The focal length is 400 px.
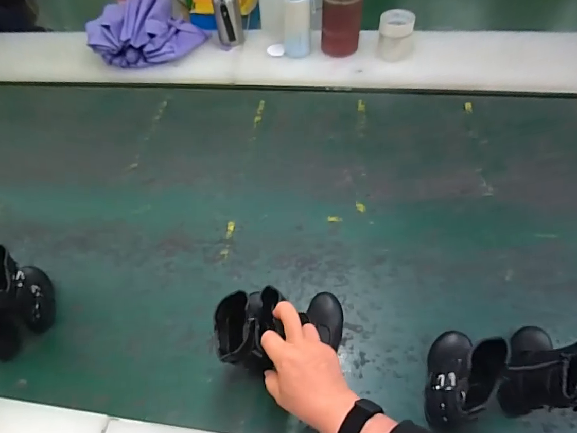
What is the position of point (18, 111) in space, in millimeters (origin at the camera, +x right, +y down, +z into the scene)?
(-756, -292, 1095)

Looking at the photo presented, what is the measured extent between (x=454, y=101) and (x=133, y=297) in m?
0.904

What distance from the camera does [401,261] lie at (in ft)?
2.486

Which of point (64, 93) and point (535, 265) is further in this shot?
point (64, 93)

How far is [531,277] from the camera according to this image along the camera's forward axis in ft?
2.347

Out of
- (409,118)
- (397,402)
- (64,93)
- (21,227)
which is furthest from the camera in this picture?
(64,93)

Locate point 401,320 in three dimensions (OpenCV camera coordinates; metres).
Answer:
(0.192, 0.178, 0.681)

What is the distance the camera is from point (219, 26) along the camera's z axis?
113.6cm

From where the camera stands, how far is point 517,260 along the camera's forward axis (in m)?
0.736

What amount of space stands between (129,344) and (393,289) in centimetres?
47.4

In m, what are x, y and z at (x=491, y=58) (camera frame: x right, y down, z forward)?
(0.533, -0.416, 1.090)

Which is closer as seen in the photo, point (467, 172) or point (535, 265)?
point (535, 265)

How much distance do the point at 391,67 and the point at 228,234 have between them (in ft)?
2.173

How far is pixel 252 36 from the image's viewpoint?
4.001ft

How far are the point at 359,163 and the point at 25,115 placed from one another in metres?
0.928

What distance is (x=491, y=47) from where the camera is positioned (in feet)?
3.573

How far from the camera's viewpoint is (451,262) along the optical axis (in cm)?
75.5

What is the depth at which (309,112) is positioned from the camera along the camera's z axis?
1051mm

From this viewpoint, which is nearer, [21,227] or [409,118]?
[21,227]

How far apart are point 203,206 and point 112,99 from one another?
583mm

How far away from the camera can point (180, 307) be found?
703 mm

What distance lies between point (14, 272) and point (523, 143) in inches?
42.02

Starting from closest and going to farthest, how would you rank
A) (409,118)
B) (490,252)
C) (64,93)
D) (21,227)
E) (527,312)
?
1. (527,312)
2. (490,252)
3. (21,227)
4. (409,118)
5. (64,93)
